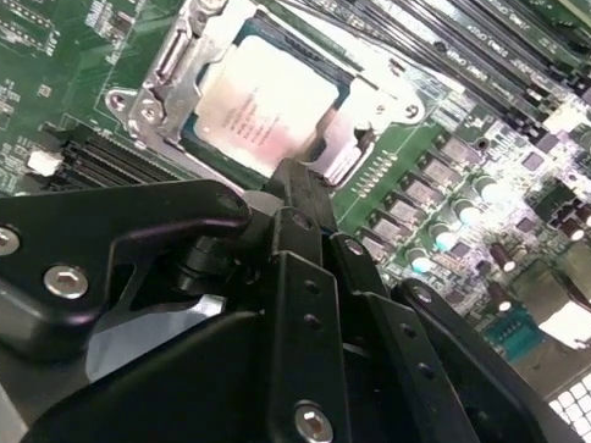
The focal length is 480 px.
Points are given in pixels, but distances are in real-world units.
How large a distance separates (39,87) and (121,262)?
0.412 ft

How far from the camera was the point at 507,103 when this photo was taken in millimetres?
180

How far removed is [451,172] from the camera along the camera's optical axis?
193 mm

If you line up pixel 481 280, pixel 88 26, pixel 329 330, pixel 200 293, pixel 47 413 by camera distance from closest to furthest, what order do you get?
pixel 47 413, pixel 329 330, pixel 200 293, pixel 88 26, pixel 481 280

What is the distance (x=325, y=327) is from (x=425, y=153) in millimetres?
127

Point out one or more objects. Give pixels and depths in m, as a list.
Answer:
- socket [194, 26]: 0.162 m
- cpu [263, 106]: 0.173 m
- motherboard [10, 33]: 0.164 m

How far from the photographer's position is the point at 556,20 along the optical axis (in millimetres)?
167

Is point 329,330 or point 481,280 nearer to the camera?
point 329,330

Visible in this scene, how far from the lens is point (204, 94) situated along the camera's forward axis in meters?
0.171

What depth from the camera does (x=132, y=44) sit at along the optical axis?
0.168m

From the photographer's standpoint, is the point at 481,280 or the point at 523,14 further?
the point at 481,280

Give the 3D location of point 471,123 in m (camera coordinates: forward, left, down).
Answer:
(0.188, -0.067, -0.037)

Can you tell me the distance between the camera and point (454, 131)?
0.189 metres

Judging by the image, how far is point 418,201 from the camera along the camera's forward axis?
7.91 inches

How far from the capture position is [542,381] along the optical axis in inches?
8.63

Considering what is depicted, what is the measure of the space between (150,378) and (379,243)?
0.499 ft

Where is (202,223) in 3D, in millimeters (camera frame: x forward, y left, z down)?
(100, 19, 1)

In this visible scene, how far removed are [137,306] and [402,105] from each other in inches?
4.96
